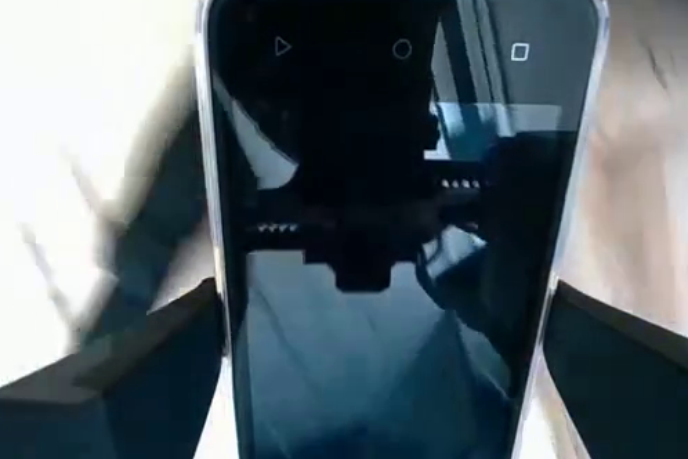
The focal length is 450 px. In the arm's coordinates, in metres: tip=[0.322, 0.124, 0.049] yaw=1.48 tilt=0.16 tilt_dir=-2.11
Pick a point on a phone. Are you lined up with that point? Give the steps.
Phone: pixel (387, 213)
Where the gripper would land: (386, 304)
Error right in the image ≈ 0.000 m
Error up in the image ≈ 0.026 m
Image right, in the arm's axes = (cos(yaw), sin(yaw)) = (cos(1.48), sin(1.48)) = (0.091, 0.996)
Image up, in the arm's axes = (-sin(yaw), cos(yaw)) = (-0.996, 0.091)
Move = error right × image right + error up × image up = 0.000 × (0.091, 0.996) + 0.026 × (-0.996, 0.091) = (-0.026, 0.002) m
New position = tip + move = (0.322, 0.124) + (-0.026, 0.002) = (0.296, 0.126) m
Distance to move = √((-0.026)² + 0.002²) = 0.026 m
Lined up (within 0.02 m)? 0.026 ≥ 0.02, so no
